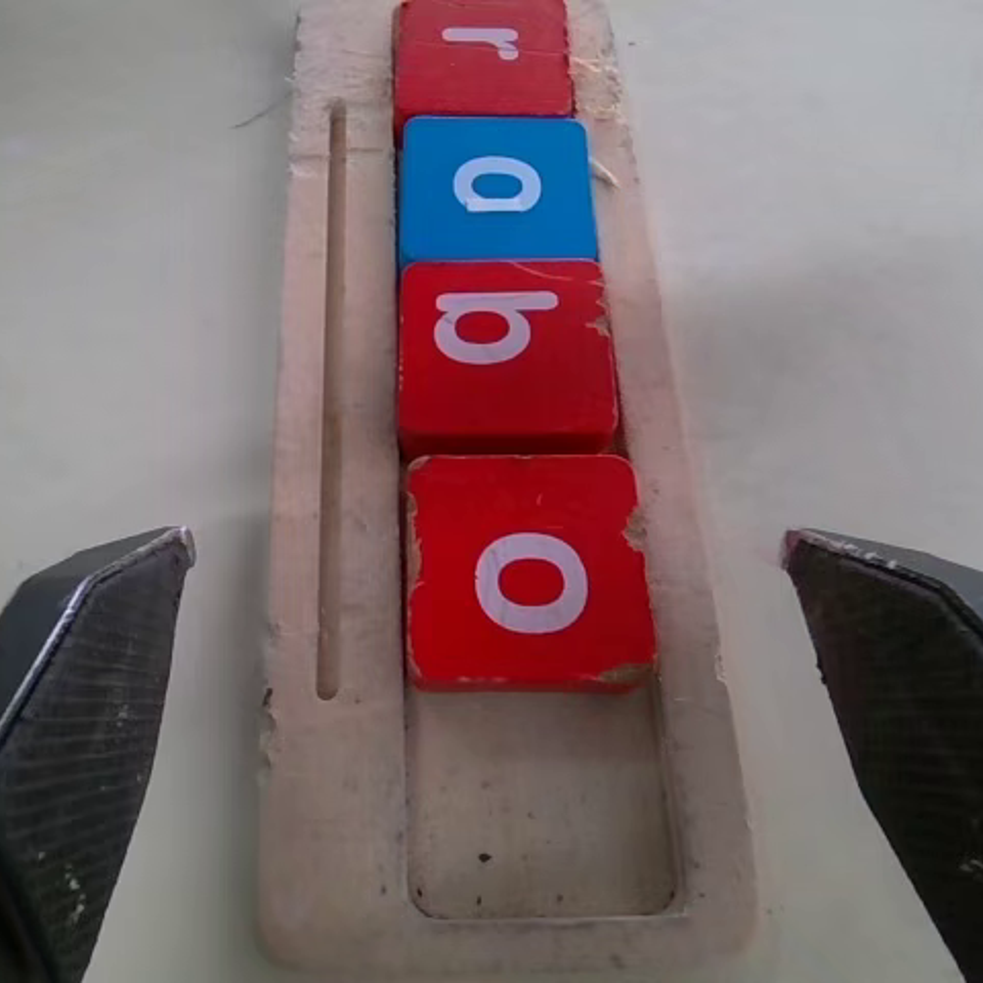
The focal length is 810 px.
Any idea how far the red block at (529, 594) is from the blue block at (492, 162)? Roughly is fine.
0.07 metres
What would you say the width of the red block at (529, 594) is? Roughly is fine.
0.03 metres
What's the blue block at (492, 162)'s width? Roughly is fine.
0.03 metres
